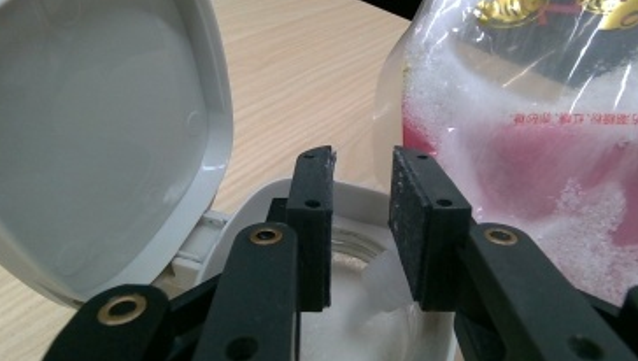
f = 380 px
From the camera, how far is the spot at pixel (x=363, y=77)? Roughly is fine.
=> 39 centimetres
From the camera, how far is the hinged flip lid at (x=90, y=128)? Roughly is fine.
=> 9 centimetres
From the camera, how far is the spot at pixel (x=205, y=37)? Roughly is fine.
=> 11 centimetres
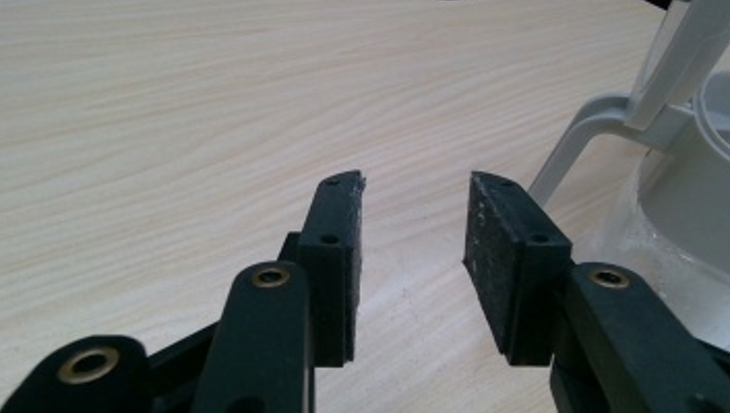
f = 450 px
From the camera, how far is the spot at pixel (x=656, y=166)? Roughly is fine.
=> 15 centimetres
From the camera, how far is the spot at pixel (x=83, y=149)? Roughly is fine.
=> 25 centimetres
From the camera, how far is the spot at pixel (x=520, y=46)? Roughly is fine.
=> 40 centimetres
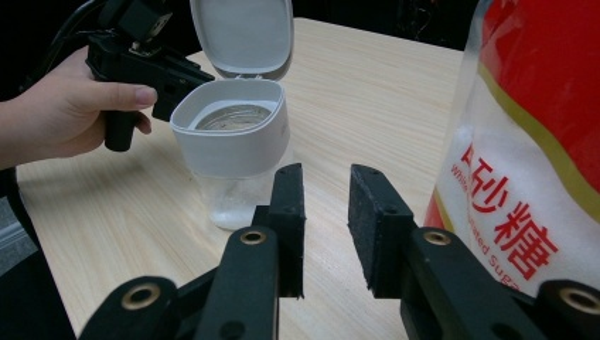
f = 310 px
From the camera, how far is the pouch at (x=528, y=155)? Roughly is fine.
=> 11 centimetres
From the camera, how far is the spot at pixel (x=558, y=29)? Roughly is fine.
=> 10 centimetres
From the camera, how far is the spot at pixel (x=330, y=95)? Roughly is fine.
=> 42 centimetres
